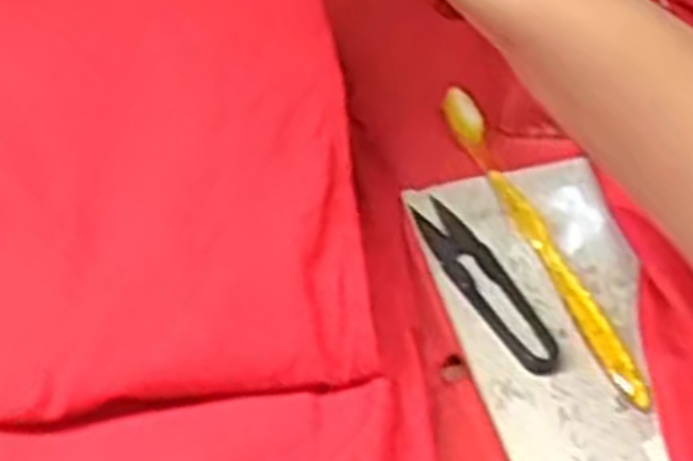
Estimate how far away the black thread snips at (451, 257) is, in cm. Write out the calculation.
Endpoints: (411, 206), (548, 377)
Physical size ≈ 9.8 cm
Size in pixels = √((548 − 411)² + (377 − 206)²) = 219 px
Focal length ≈ 1130 px
Distance = focal length × physical size / size in pixels = 1130 × 9.8 / 219 = 50.6 cm
